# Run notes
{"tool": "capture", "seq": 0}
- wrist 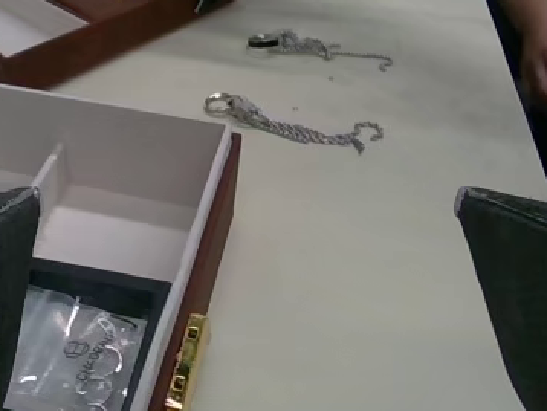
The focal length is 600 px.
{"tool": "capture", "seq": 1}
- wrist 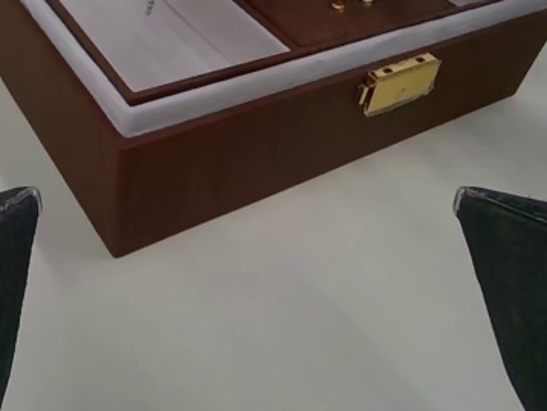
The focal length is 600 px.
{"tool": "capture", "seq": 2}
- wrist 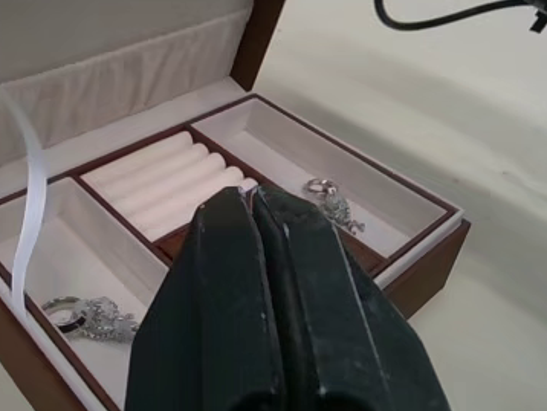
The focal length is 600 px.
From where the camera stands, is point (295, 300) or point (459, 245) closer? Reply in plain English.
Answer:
That's point (295, 300).
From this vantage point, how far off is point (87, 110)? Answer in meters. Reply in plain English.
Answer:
About 0.341 meters from the camera.
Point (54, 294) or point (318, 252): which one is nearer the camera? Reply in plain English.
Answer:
Point (318, 252) sits closer.
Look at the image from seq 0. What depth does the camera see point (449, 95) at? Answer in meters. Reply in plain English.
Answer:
Close to 0.395 meters.
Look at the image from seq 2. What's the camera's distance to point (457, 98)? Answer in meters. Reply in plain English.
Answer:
About 0.555 meters.
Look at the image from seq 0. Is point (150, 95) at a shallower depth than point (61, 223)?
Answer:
No
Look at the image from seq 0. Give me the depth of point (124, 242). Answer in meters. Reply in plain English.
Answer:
The camera is 0.270 meters from point (124, 242).
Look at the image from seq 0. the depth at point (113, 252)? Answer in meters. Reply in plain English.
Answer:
Looks like 0.265 meters.
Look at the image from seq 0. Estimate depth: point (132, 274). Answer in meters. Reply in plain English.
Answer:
Roughly 0.257 meters from the viewpoint.
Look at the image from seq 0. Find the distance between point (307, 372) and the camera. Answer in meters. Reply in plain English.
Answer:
That's 0.243 meters.
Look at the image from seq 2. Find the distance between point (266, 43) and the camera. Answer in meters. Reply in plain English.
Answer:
That's 0.394 meters.
